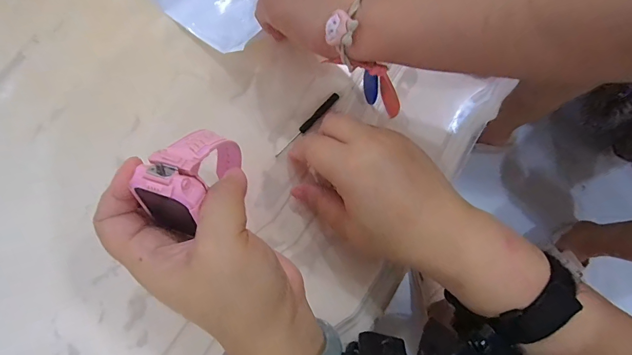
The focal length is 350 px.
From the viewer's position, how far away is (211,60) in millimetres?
316

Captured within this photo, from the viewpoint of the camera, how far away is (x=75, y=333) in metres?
0.263

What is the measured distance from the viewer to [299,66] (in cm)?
30.9

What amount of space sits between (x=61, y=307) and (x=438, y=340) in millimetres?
277

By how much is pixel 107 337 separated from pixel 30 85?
0.229 metres

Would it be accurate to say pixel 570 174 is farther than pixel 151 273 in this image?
Yes

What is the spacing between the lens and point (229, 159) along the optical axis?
26.9cm

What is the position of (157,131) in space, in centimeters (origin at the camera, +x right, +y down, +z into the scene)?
(-13.7, -4.0, 30.3)

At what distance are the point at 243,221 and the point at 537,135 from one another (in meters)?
0.861

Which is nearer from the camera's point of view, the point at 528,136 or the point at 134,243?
the point at 134,243

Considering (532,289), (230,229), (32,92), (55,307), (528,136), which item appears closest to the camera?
(230,229)

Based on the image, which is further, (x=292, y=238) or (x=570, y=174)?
(x=570, y=174)

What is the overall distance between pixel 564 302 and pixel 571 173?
0.765m

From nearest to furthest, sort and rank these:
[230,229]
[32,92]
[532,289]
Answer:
[230,229] → [532,289] → [32,92]

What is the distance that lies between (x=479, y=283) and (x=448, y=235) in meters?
0.034

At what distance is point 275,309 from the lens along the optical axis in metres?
0.182

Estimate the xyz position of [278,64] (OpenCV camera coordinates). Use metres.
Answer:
(-0.033, -0.100, 0.311)

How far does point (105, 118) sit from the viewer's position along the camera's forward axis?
30.3cm

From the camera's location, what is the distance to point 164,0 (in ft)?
1.035

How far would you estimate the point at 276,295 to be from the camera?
182mm

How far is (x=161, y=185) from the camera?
17.9 cm

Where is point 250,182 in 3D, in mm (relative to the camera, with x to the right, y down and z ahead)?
(-54, 4, 289)

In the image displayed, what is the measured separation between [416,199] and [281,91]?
6.23 inches
